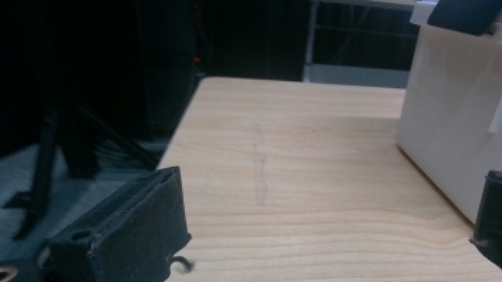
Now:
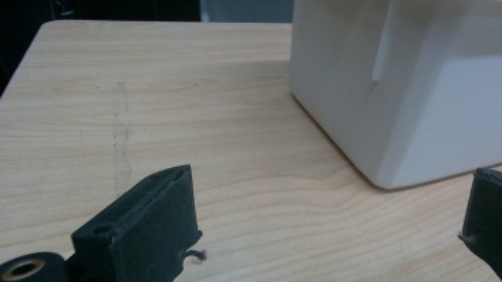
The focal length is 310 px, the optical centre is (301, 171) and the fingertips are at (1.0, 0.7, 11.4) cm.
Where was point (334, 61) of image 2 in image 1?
[448, 116]
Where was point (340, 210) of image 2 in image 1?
[447, 247]
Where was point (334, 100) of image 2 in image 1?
[445, 150]
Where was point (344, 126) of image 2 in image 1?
[453, 174]
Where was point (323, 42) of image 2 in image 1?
[438, 100]
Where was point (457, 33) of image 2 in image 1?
out of view
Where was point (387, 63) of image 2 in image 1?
out of view
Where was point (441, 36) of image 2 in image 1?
out of view
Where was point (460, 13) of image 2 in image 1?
out of view
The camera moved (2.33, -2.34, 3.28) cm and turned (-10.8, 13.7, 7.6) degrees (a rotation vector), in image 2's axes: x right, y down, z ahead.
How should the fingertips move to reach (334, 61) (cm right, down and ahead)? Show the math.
In image 1: (448, 116)
Lens distortion: small
With the camera's turn undone = (448, 116) rotated by (10.8, -13.7, -7.6) degrees = (359, 46)
Parallax in x = 359 − 334 = 25 px
Pixels from centre = 359 − 301 = 58 px
Depth = (focal length × move right − pixels from centre × move ahead) / parallax = (310 × 2.33 − 58 × 3.28) / 25 = (722.3 − 190.24) / 25 = 532.06 / 25 = 21.3 cm
Right of the camera = (x − centre x) × depth / focal length = (334 − 301) × 21.3 / 310 = 2.3 cm
Down from the camera = (y − centre y) × depth / focal length = (61 − 171) × 21.3 / 310 = -7.6 cm
Offset = (right, down, depth) − fingertips = (2.3, -7.6, 21.3) − (1.0, 0.7, 11.4) = (1.3, -8.3, 9.9) cm
Between the fingers? no
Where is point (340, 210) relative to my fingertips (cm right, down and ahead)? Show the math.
In image 1: (447, 247)
Lens distortion: small
With the camera's turn undone = (447, 247) rotated by (10.8, -13.7, -7.6) degrees = (366, 170)
Parallax in y = 170 − 210 = -40 px
Pixels from centre = 170 − 171 = -1 px
Depth = (focal length × move down − pixels from centre × move ahead) / parallax = (310 × (-2.34) − (-1) × 3.28) / (-40) = (-725.4 − (-3.28)) / (-40) = -722.12 / (-40) = 18.1 cm
Right of the camera = (x − centre x) × depth / focal length = (340 − 301) × 18.1 / 310 = 2.3 cm
Down from the camera = (y − centre y) × depth / focal length = (210 − 171) × 18.1 / 310 = 2.3 cm
Offset = (right, down, depth) − fingertips = (2.3, 2.3, 18.1) − (1.0, 0.7, 11.4) = (1.3, 1.6, 6.7) cm
Between the fingers? no
